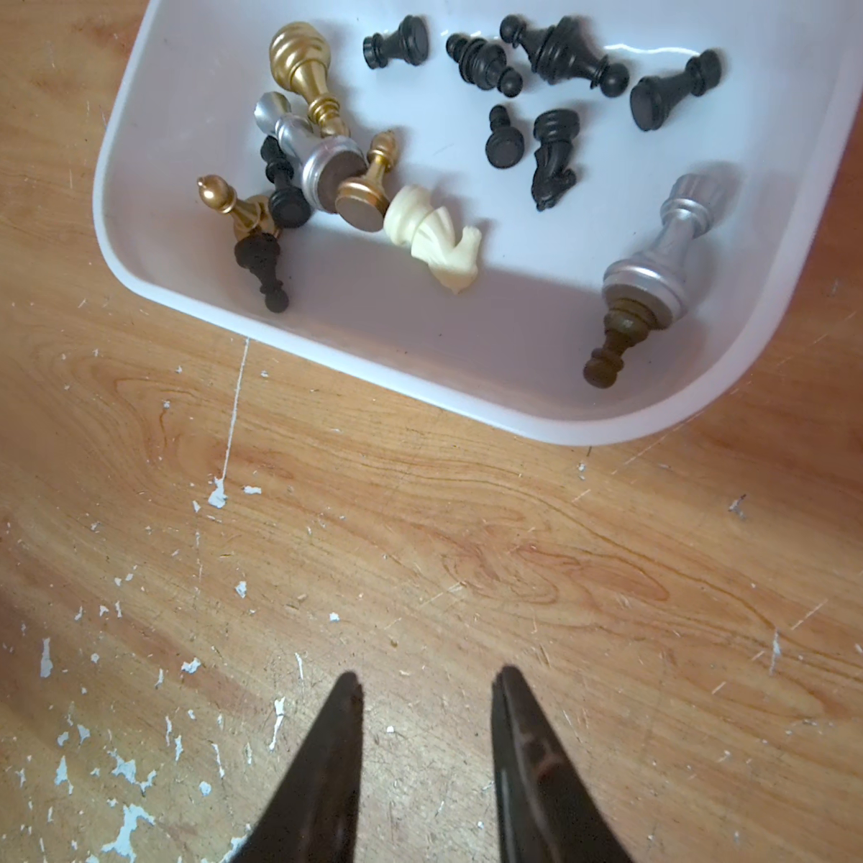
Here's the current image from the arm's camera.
How big is the gap between the gripper tips and the box at (576, 433)? (in meters) Round it. Answer: approx. 0.07m
